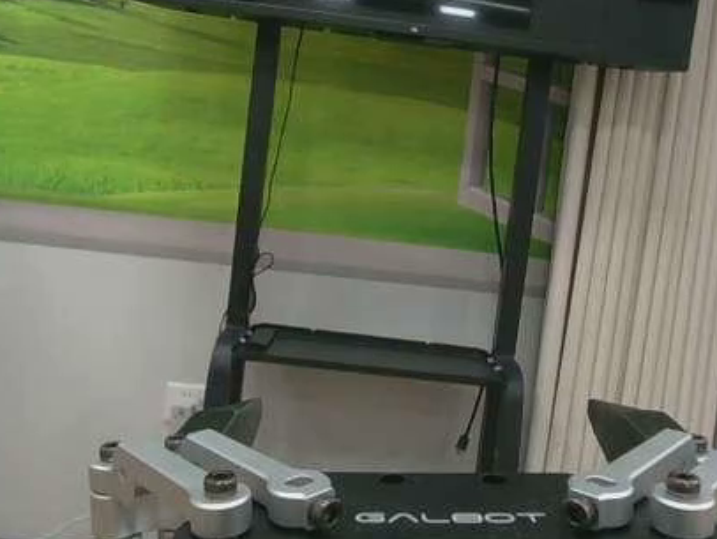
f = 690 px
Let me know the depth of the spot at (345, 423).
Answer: It's roughly 1.49m from the lens.
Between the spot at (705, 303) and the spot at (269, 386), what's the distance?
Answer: About 0.91m, straight-line.
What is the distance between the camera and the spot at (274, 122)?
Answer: 1.41m or so.
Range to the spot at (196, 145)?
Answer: Depth: 1.42m.
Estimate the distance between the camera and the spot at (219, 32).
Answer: That's 1.39m.
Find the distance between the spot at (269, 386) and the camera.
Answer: Estimated at 1.48m.
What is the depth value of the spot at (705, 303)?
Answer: It's about 1.33m away.
